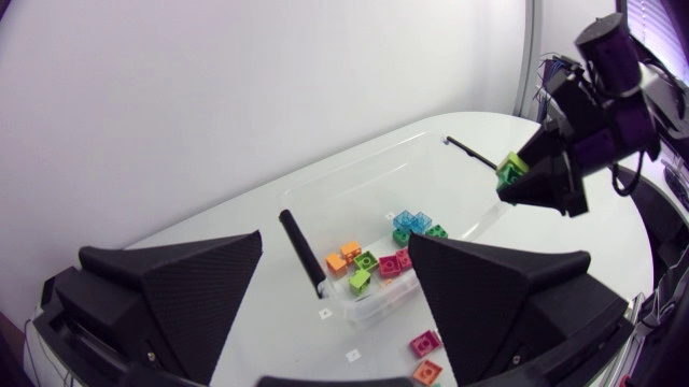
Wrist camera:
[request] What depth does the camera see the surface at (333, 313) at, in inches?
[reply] Approx. 13.5 in
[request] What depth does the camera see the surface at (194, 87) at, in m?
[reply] Approx. 0.423 m
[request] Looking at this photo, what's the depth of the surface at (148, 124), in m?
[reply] Approx. 0.399 m
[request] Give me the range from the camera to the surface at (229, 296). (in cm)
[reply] Approx. 7.3 cm
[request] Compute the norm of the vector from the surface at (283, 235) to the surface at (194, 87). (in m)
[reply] Approx. 0.362 m
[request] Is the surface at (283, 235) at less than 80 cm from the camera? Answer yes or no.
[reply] Yes
